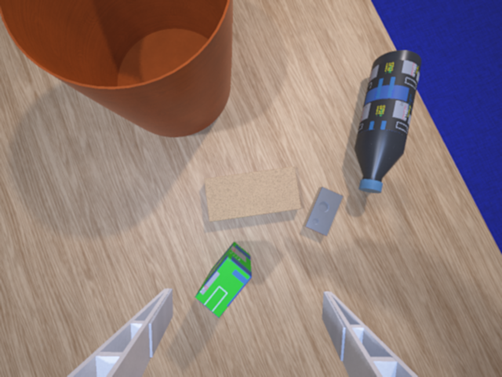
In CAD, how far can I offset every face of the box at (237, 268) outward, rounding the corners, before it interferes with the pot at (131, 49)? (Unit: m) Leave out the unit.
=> 0.17
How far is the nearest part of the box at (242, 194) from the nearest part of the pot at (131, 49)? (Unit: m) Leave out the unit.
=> 0.08
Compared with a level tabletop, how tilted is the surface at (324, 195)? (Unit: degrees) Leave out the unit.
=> 1
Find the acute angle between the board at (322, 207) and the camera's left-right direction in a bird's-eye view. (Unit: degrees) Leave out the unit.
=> 66
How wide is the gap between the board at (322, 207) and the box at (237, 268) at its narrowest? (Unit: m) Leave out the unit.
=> 0.09
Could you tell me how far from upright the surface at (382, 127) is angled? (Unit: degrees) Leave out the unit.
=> 63
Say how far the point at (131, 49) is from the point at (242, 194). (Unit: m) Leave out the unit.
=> 0.30
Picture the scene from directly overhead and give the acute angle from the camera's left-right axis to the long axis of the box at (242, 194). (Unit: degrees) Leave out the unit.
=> 8
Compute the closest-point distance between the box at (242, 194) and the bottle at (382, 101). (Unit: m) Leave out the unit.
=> 0.09
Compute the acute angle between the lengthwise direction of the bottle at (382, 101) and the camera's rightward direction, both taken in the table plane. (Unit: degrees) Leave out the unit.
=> 76
